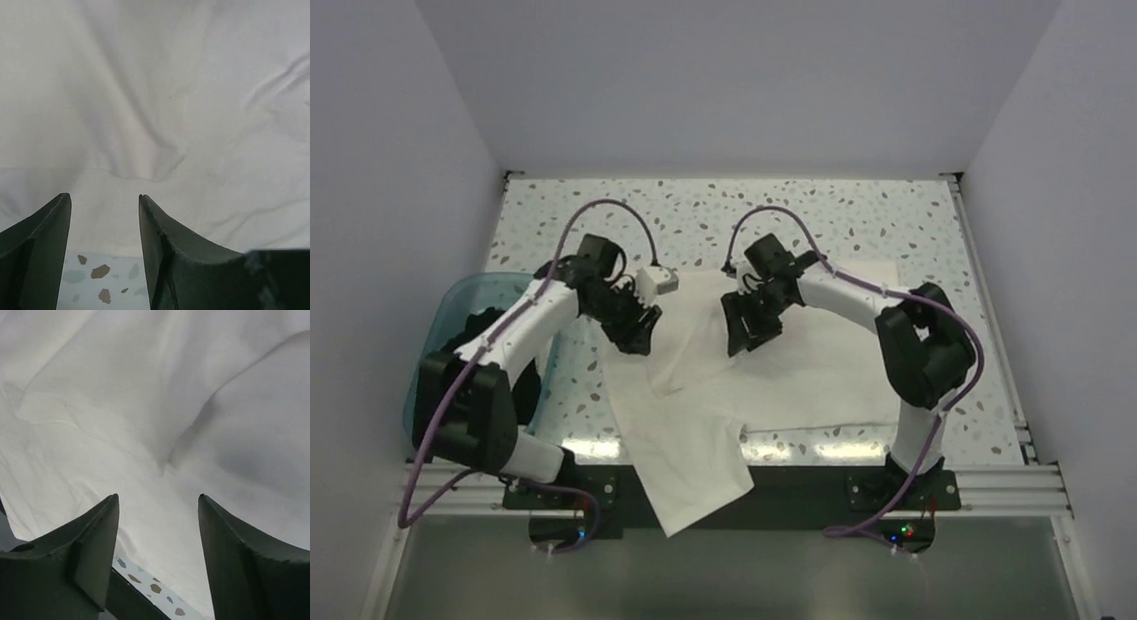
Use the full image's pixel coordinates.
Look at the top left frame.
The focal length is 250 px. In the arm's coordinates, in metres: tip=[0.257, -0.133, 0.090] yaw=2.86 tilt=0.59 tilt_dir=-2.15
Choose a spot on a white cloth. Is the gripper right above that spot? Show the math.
White cloth: at (119, 97)
Spot straight below the gripper: (89, 159)
Error right in the image: about 0.028 m
Error up in the image: about 0.054 m
Image right, in the arm's axes = (cos(yaw), sin(yaw)) = (cos(2.86), sin(2.86)) = (-0.961, 0.278)
Image up, in the arm's axes = (-sin(yaw), cos(yaw)) = (-0.278, -0.961)
Move = error right * image right + error up * image up = 0.028 * (-0.961, 0.278) + 0.054 * (-0.278, -0.961) = (-0.042, -0.044) m
Goal = tip + move = (0.257, -0.133) + (-0.042, -0.044) = (0.215, -0.177) m
Distance to move = sqrt((-0.042)^2 + (-0.044)^2) = 0.061 m
Lined up (within 0.02 m)? 0.061 >= 0.02, so no
